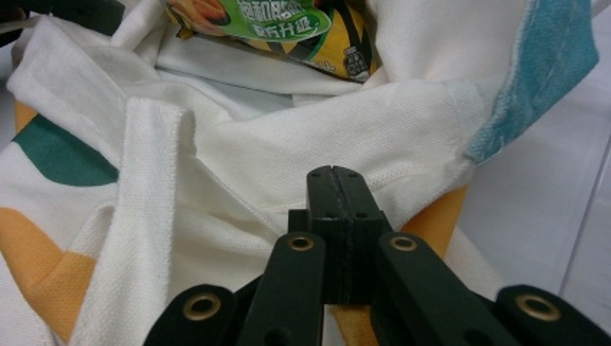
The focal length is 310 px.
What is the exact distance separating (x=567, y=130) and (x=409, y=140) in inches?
3.41

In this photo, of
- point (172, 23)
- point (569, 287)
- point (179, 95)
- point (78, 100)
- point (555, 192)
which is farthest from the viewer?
point (172, 23)

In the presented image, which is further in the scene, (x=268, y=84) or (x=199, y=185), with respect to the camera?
(x=268, y=84)

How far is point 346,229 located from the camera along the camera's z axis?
0.077 m

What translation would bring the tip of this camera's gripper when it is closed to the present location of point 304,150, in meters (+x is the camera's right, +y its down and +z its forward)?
(-0.009, -0.017, 0.007)

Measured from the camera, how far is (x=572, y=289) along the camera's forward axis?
9.8 cm

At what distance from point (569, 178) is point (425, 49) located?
77mm

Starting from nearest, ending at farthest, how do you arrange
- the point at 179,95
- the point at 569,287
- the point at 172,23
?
1. the point at 569,287
2. the point at 179,95
3. the point at 172,23

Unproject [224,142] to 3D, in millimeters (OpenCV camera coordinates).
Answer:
(-35, -14, 135)

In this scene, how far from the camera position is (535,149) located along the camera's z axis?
132 mm

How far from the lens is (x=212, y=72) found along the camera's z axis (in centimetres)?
19.6

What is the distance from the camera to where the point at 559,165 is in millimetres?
126

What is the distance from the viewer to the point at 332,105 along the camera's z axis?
0.391 feet

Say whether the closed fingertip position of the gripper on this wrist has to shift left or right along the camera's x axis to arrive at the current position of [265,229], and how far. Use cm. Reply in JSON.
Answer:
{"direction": "left", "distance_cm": 2.2}

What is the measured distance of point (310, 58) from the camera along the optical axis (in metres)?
0.161

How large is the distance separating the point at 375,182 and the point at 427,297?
57 millimetres

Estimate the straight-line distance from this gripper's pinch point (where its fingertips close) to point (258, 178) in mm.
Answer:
31

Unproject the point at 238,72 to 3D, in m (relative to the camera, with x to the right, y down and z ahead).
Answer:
(-0.040, -0.061, 0.190)

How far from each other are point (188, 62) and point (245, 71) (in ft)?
0.150

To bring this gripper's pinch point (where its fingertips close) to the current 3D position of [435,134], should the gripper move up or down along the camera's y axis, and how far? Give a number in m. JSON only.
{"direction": "up", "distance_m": 0.021}

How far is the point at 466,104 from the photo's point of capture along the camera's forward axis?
9.8 cm

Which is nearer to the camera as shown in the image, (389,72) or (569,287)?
(569,287)

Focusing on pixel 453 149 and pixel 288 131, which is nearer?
pixel 453 149

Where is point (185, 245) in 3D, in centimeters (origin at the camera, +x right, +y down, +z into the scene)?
(-3.7, 2.2, 9.7)

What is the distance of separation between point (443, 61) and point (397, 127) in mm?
47

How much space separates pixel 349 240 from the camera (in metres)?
0.077

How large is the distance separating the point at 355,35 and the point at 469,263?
0.370 ft
